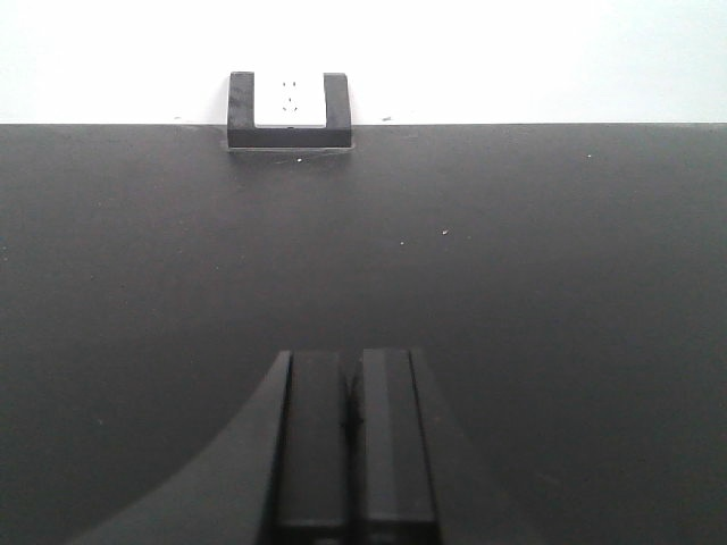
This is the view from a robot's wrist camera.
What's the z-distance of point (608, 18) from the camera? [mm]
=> Point (608, 18) sits about 725 millimeters away.
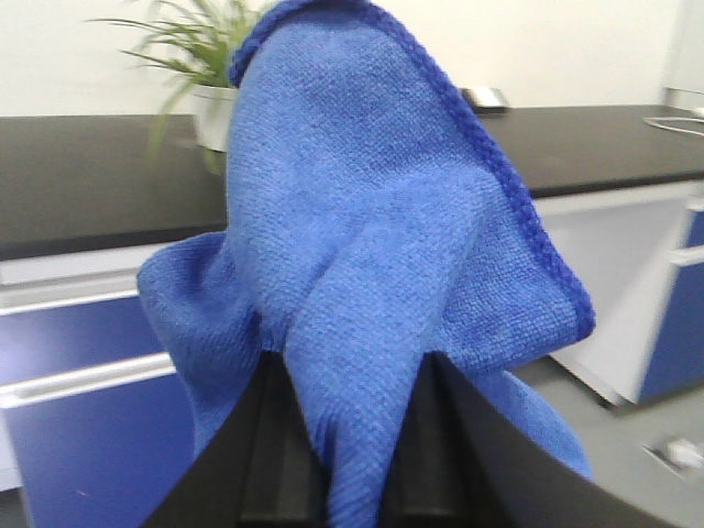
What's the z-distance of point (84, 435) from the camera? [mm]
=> Point (84, 435) sits about 846 millimeters away.
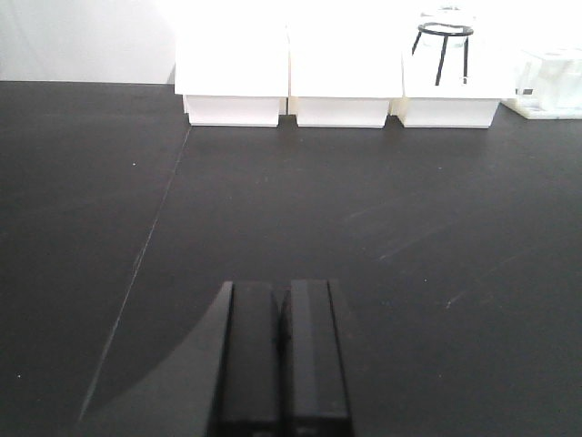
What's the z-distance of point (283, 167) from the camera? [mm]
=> Point (283, 167) sits about 548 millimeters away.
